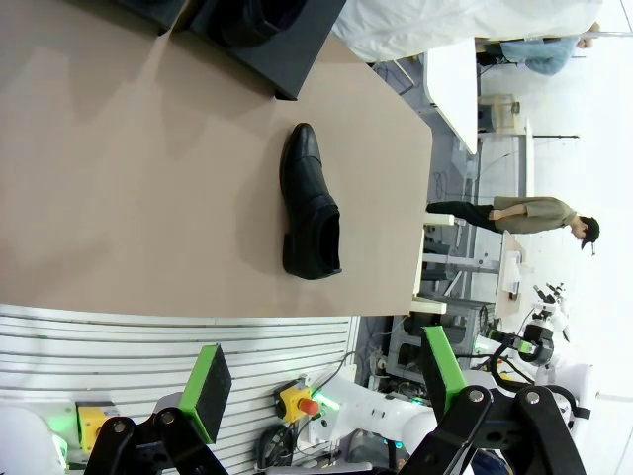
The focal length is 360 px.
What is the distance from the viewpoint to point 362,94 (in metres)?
0.780

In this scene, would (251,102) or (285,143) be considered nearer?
(251,102)

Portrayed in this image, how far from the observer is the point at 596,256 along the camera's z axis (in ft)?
9.045

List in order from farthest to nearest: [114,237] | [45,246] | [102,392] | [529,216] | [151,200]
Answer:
[529,216], [102,392], [151,200], [114,237], [45,246]

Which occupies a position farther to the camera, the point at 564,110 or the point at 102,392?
the point at 564,110

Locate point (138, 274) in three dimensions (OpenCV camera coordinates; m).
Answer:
(-0.236, 0.041, 0.436)

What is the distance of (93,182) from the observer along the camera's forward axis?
14.87 inches

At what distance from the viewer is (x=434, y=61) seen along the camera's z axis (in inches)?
42.71

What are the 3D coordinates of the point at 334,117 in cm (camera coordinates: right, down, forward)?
(3.7, -26.2, 71.6)

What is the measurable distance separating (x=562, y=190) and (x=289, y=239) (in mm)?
3547

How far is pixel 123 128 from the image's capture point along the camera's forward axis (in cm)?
39.8

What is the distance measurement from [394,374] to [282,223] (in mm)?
2292

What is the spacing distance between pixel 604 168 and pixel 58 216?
159.81 inches

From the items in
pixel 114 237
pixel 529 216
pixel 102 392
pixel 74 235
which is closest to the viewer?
pixel 74 235

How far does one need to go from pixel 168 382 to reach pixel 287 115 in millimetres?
549

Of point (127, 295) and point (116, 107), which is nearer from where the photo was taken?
point (116, 107)

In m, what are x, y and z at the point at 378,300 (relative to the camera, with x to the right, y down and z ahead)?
(0.157, 0.146, 0.909)

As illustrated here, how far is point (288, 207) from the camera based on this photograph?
24.11 inches

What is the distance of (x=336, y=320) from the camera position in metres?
1.010

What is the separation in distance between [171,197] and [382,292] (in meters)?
0.619

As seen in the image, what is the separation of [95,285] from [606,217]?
3.909 meters

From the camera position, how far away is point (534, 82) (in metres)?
3.253

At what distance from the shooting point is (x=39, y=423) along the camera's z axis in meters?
0.390
